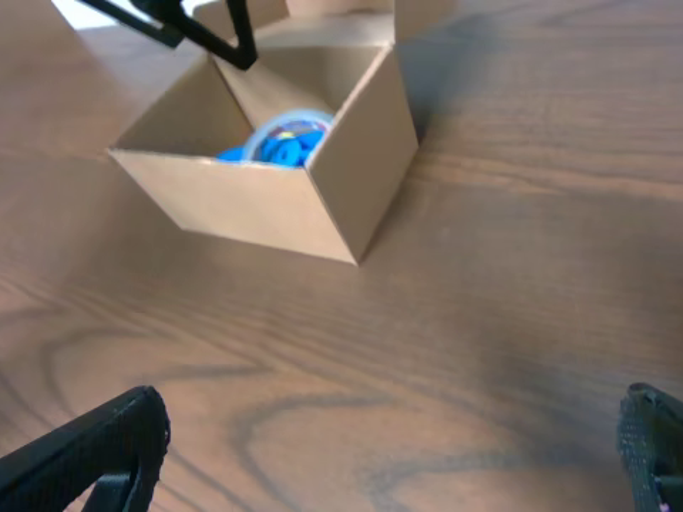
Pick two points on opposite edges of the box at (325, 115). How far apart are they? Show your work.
Actual span ≈ 21.3 cm
Endpoints: (172, 85), (415, 134)
Span in the image = √((415 - 172)² + (134 - 85)²) = 248 px
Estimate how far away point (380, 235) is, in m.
0.361
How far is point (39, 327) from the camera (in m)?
0.396
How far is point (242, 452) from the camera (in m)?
0.281
